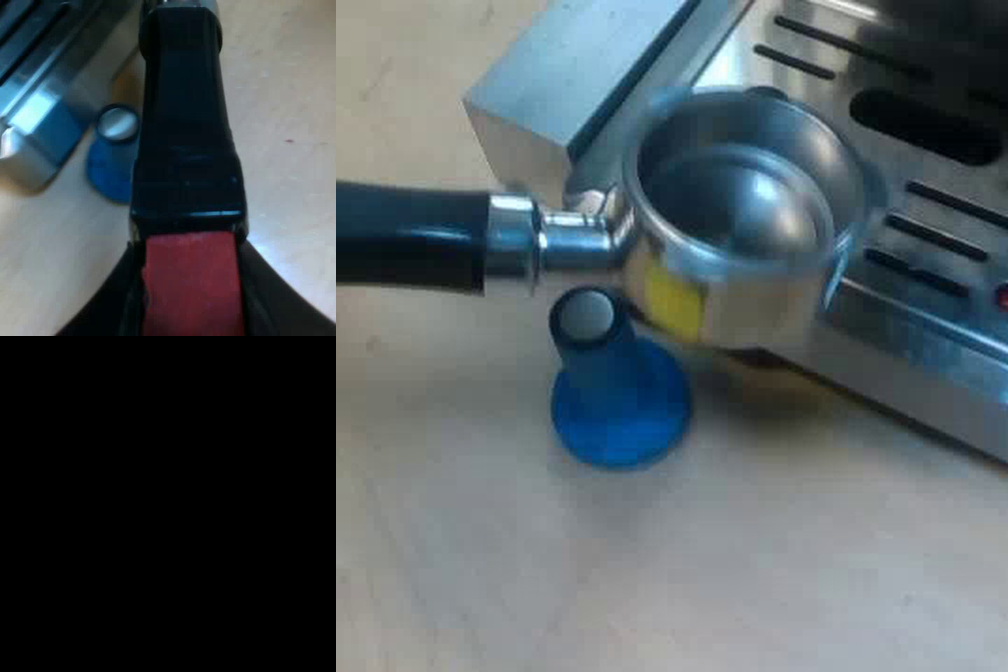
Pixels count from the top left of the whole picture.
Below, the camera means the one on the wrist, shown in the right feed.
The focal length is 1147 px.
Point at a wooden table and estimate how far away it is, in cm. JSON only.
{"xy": [378, 467], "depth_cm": 42.3}
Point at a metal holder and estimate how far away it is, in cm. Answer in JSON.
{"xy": [745, 213], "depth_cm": 30.2}
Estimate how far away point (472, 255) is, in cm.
27.4
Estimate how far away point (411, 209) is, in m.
0.274
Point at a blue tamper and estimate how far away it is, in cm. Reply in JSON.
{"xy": [617, 383], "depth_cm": 38.2}
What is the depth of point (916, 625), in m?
0.373
